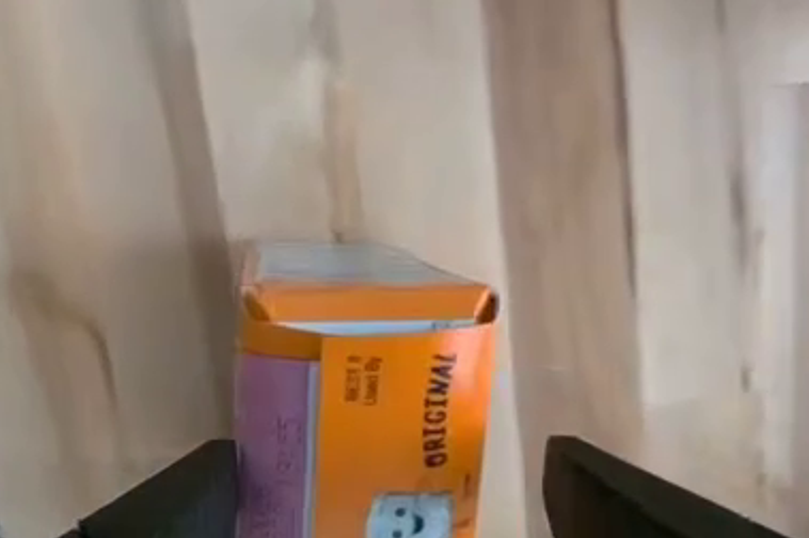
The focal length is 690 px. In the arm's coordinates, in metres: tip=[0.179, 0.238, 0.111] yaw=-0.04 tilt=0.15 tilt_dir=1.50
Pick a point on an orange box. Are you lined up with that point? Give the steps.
Orange box: pixel (366, 325)
Going straight down, the gripper lands at: (399, 463)
Error right in the picture ≈ -0.006 m
Error up in the picture ≈ 0.024 m
Picture right, in the arm's axes = (cos(yaw), sin(yaw)) = (cos(-0.04), sin(-0.04)) = (0.999, -0.040)
Picture up, in the arm's axes = (-sin(yaw), cos(yaw)) = (0.040, 0.999)
Move = error right · picture right + error up · picture up = -0.006 · (0.999, -0.040) + 0.024 · (0.040, 0.999) = (-0.005, 0.024) m
New position = tip + move = (0.179, 0.238) + (-0.005, 0.024) = (0.174, 0.262) m
Distance to move = √((-0.005)² + 0.024²) = 0.025 m
Lined up (within 0.02 m)? 0.025 ≥ 0.02, so no
